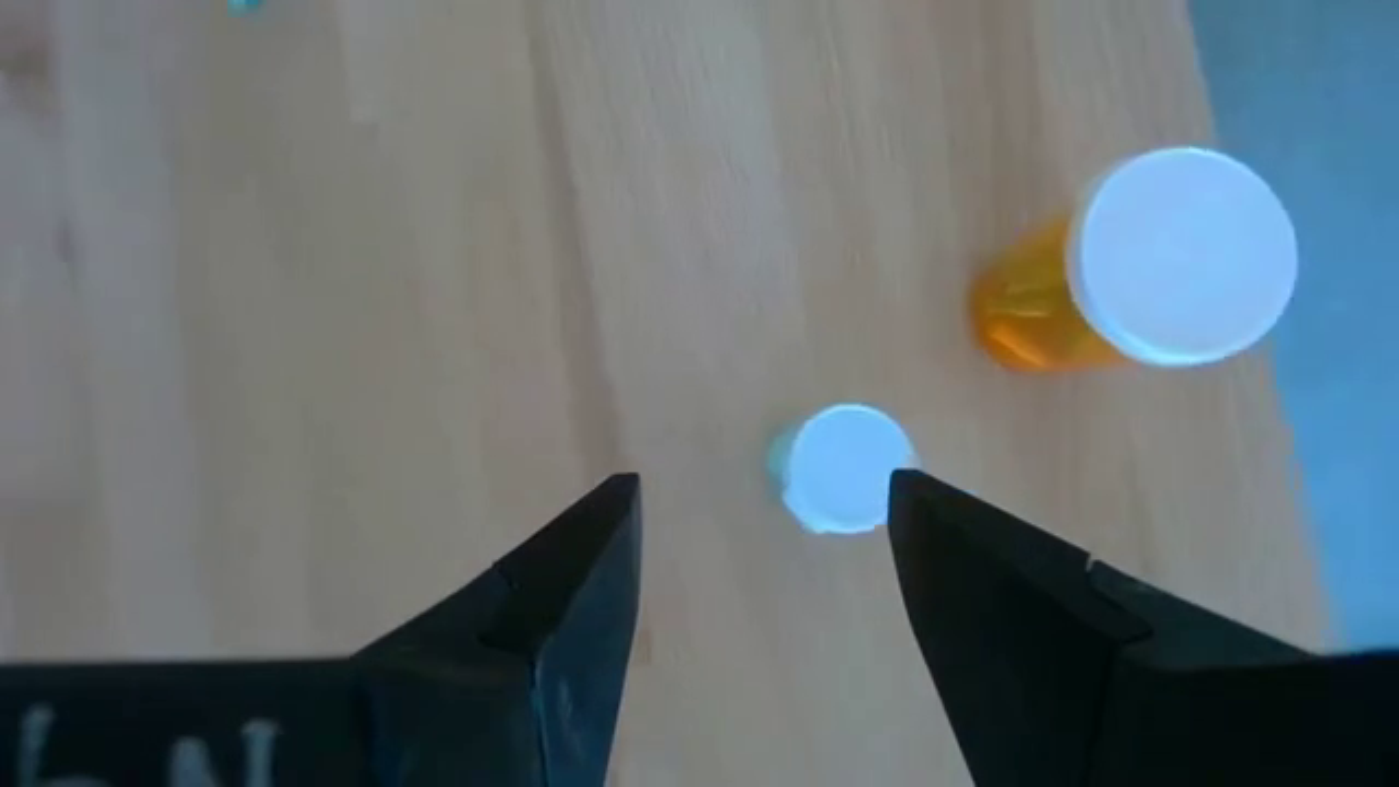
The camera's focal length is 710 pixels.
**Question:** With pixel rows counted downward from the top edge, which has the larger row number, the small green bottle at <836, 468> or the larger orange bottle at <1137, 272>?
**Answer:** The small green bottle

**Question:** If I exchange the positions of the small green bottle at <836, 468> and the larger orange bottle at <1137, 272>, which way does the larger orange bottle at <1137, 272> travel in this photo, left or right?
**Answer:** Left

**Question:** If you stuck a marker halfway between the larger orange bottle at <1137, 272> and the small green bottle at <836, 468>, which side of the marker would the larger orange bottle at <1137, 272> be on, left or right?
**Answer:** Right

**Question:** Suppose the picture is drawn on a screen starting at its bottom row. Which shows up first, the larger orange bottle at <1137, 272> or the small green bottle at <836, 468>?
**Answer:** The small green bottle

